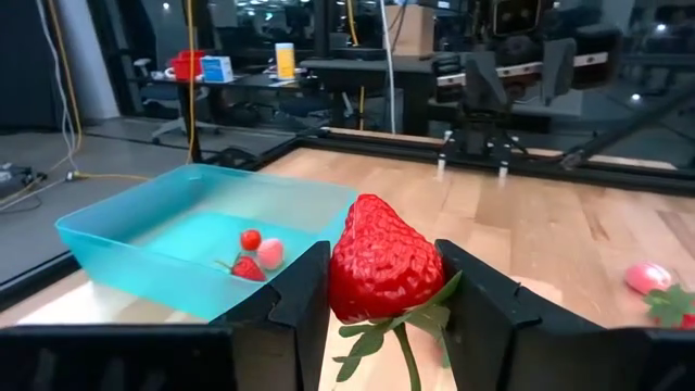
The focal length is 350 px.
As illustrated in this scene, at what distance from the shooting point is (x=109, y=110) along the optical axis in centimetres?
432.2

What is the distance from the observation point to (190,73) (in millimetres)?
2199

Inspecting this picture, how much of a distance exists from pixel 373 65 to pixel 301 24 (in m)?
2.883

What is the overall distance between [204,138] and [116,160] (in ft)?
2.683

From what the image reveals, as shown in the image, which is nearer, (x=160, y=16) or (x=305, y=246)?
(x=305, y=246)

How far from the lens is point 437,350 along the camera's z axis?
10.97 inches

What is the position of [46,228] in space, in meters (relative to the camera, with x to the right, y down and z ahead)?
(-1.877, 0.182, 2.143)

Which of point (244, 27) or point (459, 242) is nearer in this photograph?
point (459, 242)

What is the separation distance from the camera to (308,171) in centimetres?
64.5

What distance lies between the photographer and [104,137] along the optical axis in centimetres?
392.5

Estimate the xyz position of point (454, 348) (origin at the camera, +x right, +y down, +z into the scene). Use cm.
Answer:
(2.6, 3.7, 8.6)

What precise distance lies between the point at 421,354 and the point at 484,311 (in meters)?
0.230

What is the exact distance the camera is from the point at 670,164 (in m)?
0.597

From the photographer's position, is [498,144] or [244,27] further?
[244,27]

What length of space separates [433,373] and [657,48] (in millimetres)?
3770

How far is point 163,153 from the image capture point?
11.141ft

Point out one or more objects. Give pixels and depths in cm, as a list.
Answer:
- red strawberry (382,261): 8.0 cm

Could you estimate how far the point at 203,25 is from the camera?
3.679 metres
